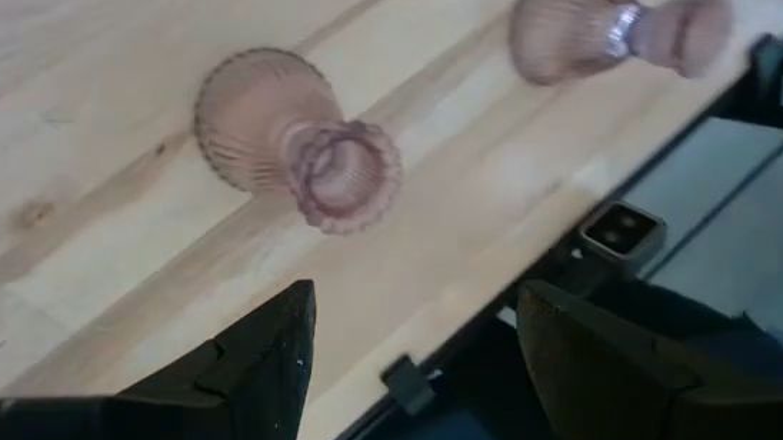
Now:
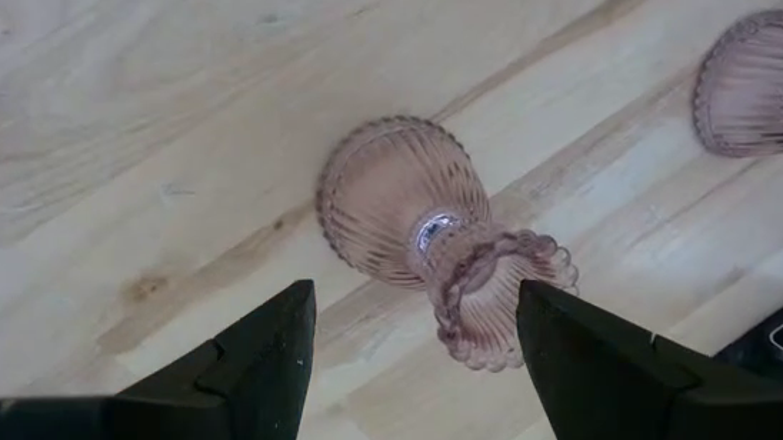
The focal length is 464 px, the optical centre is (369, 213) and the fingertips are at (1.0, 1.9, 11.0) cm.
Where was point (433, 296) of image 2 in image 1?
[294, 185]
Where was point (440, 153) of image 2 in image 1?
[303, 80]
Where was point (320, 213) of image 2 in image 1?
[199, 138]
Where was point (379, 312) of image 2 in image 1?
[262, 227]
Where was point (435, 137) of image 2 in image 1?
[297, 66]
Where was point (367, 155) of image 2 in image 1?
[238, 82]
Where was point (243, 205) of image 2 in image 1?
[124, 131]
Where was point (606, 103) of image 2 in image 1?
[441, 39]
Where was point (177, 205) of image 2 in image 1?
[57, 133]
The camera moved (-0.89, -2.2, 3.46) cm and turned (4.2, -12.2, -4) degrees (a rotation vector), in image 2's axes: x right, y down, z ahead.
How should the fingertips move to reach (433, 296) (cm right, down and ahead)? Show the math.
Same point in image 1: (294, 185)
Lens distortion: small
Without the rotation = (294, 185) rotated by (-4.2, 12.2, 4) degrees = (394, 218)
Parallax in y = 218 - 296 = -78 px
Pixels from centre = 218 - 213 = 5 px
Depth = (focal length × move down - pixels from centre × move ahead) / parallax = (464 × (-2.2) - 5 × 3.46) / (-78) = (-1020.8 - 17.3) / (-78) = -1038.1 / (-78) = 13.3 cm
Right of the camera = (x - centre x) × depth / focal length = (433 - 369) × 13.3 / 464 = 1.8 cm
Down from the camera = (y - centre y) × depth / focal length = (296 - 213) × 13.3 / 464 = 2.4 cm
From the fingertips = (right, down, depth) - fingertips = (1.8, 2.4, 13.3) - (1.0, 1.9, 11.0) = (0.8, 0.5, 2.3) cm
Is that point where the fingertips would close? no
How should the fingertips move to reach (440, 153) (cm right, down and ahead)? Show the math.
Same point in image 1: (303, 80)
Lens distortion: small
Without the rotation = (303, 80) rotated by (-4.2, 12.2, 4) degrees = (411, 116)
Parallax in y = 116 - 153 = -37 px
Pixels from centre = 116 - 213 = -97 px
Depth = (focal length × move down - pixels from centre × move ahead) / parallax = (464 × (-2.2) - (-97) × 3.46) / (-37) = (-1020.8 - (-335.62)) / (-37) = -685.18 / (-37) = 18.5 cm
Right of the camera = (x - centre x) × depth / focal length = (440 - 369) × 18.5 / 464 = 2.8 cm
Down from the camera = (y - centre y) × depth / focal length = (153 - 213) × 18.5 / 464 = -2.4 cm
From the fingertips = (right, down, depth) - fingertips = (2.8, -2.4, 18.5) - (1.0, 1.9, 11.0) = (1.8, -4.3, 7.5) cm
Is that point where the fingertips would close? no
